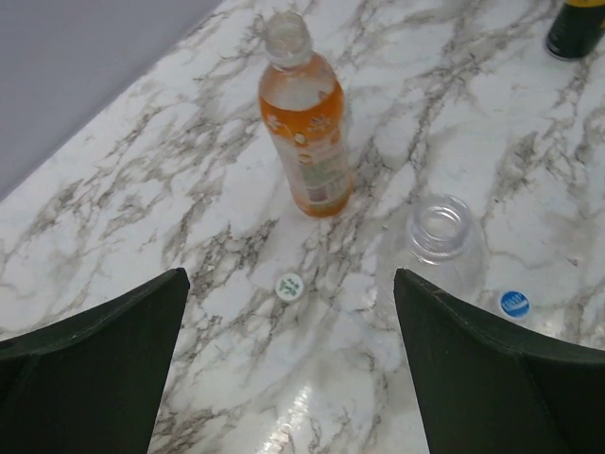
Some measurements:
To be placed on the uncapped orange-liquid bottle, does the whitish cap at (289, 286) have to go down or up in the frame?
up
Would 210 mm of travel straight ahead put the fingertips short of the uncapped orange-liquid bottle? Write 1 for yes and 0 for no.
0
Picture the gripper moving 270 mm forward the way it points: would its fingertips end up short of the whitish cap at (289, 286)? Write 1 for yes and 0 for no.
0
